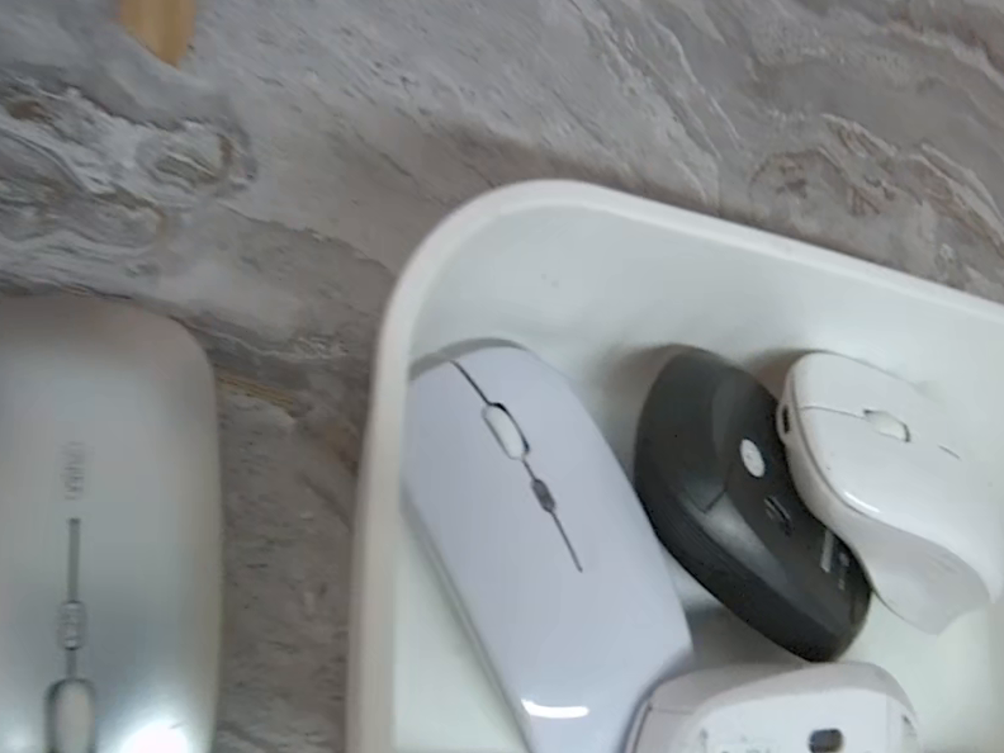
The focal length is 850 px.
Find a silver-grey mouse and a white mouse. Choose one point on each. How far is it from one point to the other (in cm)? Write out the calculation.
Silver-grey mouse: pixel (62, 527), depth ≈ 16.8 cm
White mouse: pixel (890, 479), depth ≈ 23.6 cm
Offset in the image plane ≈ 19.0 cm
Depth offset = 23.6 − 16.8 = 6.8 cm
Straight-line distance = √(offset in the image plane² + depth offset²) = √(19.0² + 6.8²) = 20.2 cm
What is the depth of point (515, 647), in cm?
20.4
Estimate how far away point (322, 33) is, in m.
0.244
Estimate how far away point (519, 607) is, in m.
0.207
